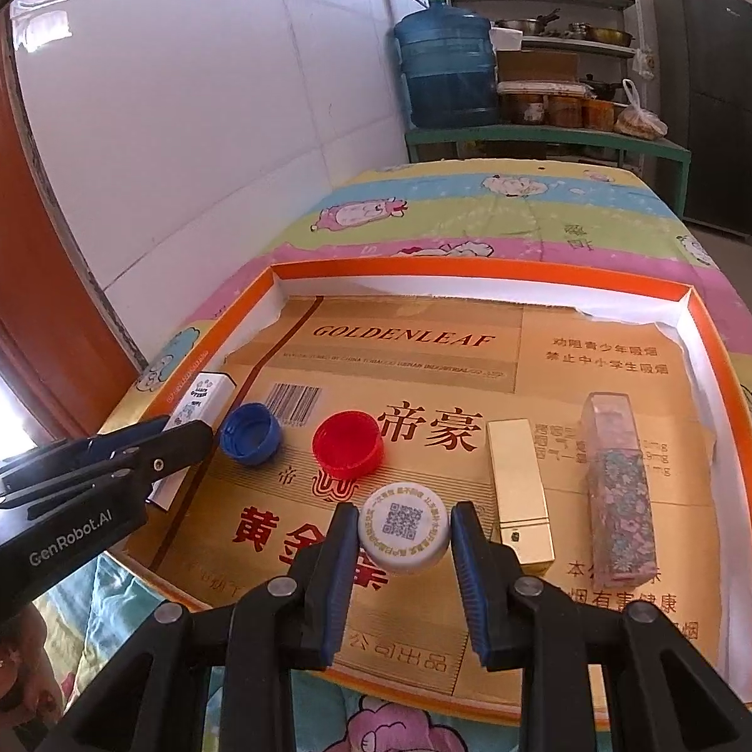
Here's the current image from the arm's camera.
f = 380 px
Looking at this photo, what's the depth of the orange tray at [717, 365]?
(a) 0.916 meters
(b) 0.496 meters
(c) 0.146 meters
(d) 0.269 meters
c
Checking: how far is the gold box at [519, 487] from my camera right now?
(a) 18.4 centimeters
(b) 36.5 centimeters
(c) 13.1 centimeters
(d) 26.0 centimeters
c
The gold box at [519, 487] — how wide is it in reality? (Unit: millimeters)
18 millimeters
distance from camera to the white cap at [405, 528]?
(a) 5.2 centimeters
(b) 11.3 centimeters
b
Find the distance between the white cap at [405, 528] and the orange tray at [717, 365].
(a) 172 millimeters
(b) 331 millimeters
a
